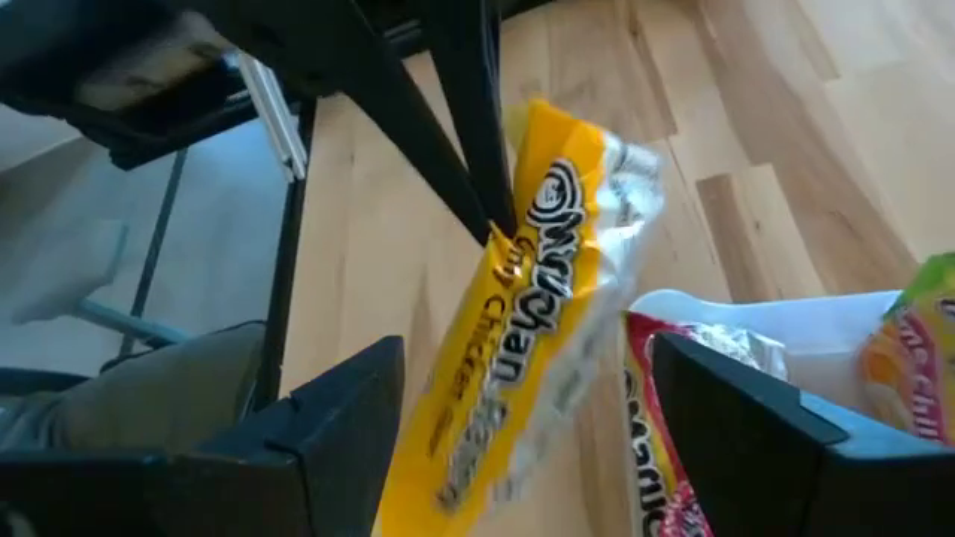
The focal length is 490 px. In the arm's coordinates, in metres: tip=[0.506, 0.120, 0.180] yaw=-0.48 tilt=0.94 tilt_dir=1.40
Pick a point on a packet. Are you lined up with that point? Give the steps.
Packet: pixel (552, 288)
Going straight down, the gripper lands at: (539, 356)
Error right in the picture: about 0.005 m
Error up in the picture: about 0.014 m
Picture right, in the arm's axes = (cos(yaw), sin(yaw)) = (cos(-0.48), sin(-0.48)) = (0.887, -0.462)
Picture up, in the arm's axes = (-sin(yaw), cos(yaw)) = (0.462, 0.887)
Move = error right * picture right + error up * picture up = 0.005 * (0.887, -0.462) + 0.014 * (0.462, 0.887) = (0.011, 0.010) m
Target = tip + move = (0.506, 0.120) + (0.011, 0.010) = (0.517, 0.130) m
Length of the move = sqrt(0.011^2 + 0.010^2) = 0.015 m
Lined up (within 0.02 m)? 0.015 < 0.02, so yes
